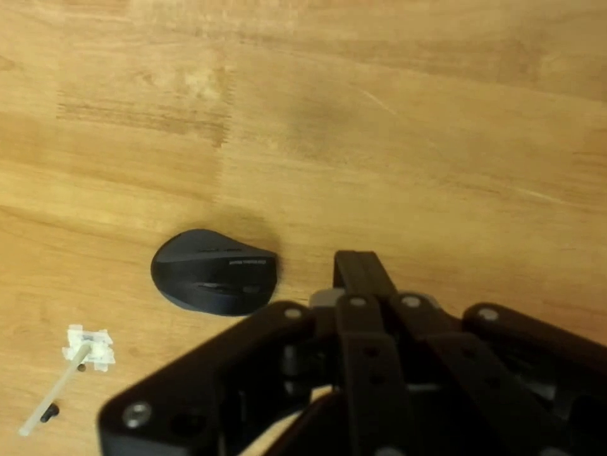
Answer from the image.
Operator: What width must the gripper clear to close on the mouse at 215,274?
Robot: Roughly 6.3 cm.
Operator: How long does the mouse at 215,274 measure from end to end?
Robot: Maybe 10.1 cm.
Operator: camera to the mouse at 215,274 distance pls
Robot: Close to 35.9 cm.
